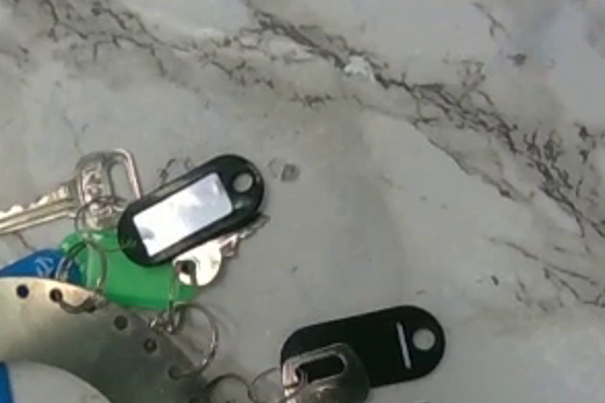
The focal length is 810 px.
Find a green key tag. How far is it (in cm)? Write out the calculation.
Position in the image: (133, 286)
Edges: (64, 237), (171, 300)
Size in pixels = sqrt((171 - 64)**2 + (300 - 237)**2) = 124 px
True size ~ 4.2 cm
Depth = focal length * true size / size in pixels = 810 * 4.2 / 124 = 27.4 cm
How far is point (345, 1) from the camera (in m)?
0.24
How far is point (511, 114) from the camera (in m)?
0.23
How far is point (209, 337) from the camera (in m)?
0.26
